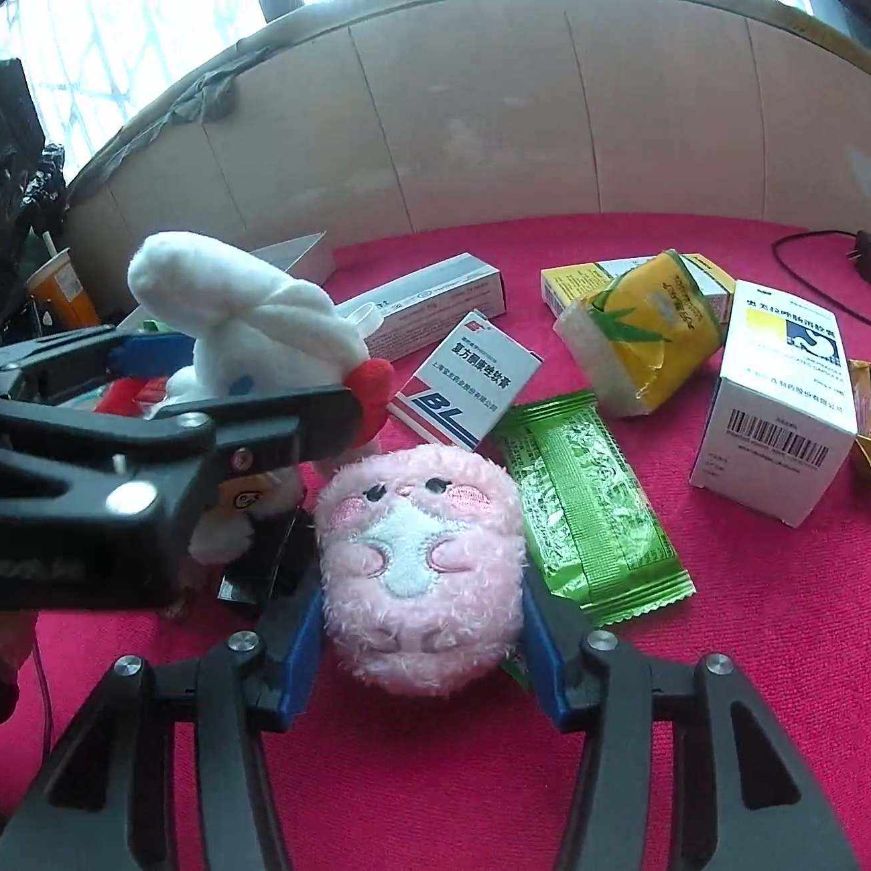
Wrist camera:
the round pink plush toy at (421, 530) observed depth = 3.9 in
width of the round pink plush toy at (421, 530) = 2.0 in
